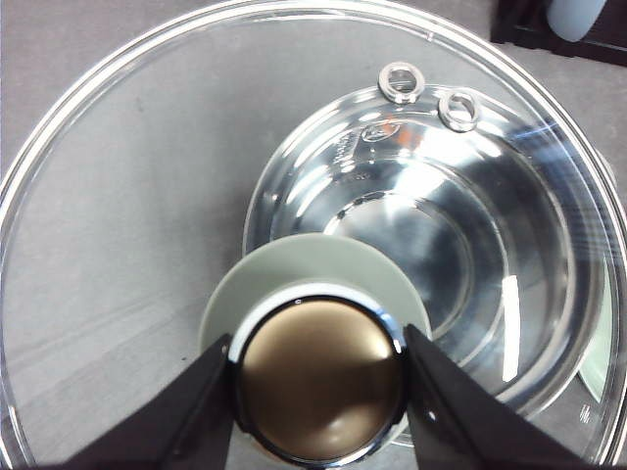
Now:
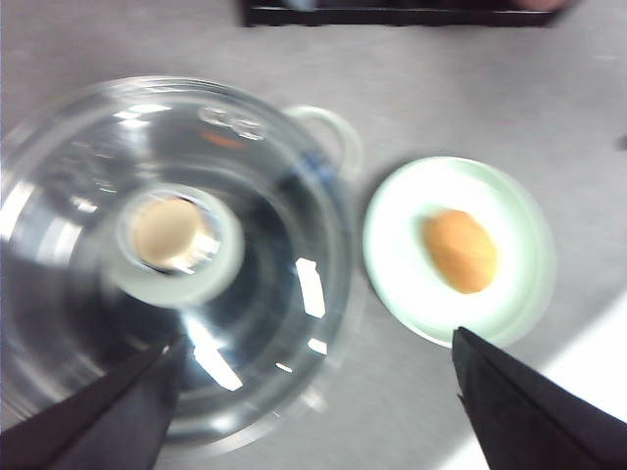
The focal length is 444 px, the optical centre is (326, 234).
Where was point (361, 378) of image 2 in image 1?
hidden
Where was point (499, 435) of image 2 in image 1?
on the gripper
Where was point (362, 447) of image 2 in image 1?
out of view
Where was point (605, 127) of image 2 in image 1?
out of view
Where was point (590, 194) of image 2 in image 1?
out of view
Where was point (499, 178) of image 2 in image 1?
out of view
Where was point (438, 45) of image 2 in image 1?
out of view
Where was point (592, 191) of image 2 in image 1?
out of view
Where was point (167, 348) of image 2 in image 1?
on the gripper
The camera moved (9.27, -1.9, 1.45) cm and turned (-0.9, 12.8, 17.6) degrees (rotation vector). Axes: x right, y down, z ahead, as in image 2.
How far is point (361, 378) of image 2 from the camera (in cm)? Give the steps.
Match in image 1: hidden, so can't triangulate
Depth by eye ~ 43.4 cm
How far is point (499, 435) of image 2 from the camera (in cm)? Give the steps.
Match in image 1: it moves with the camera, so can't triangulate
Depth by eye ~ 9.9 cm
